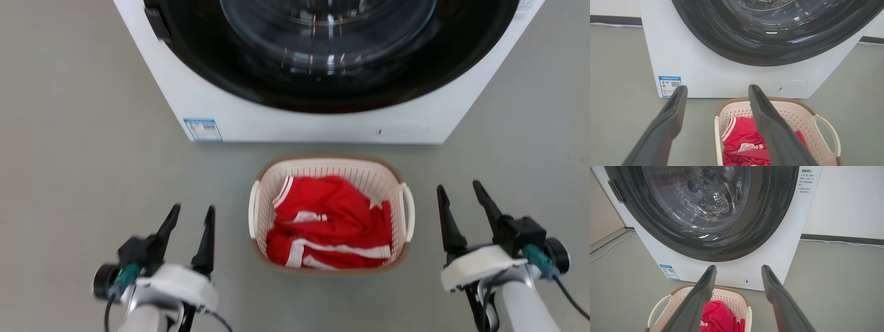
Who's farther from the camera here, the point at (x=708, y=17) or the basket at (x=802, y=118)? basket at (x=802, y=118)
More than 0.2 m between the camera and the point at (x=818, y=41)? yep
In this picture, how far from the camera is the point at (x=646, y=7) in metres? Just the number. 0.368
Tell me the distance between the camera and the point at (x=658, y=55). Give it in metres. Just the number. 0.482
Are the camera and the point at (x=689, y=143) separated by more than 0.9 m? nope
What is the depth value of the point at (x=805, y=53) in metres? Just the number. 0.479
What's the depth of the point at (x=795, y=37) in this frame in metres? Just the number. 0.457
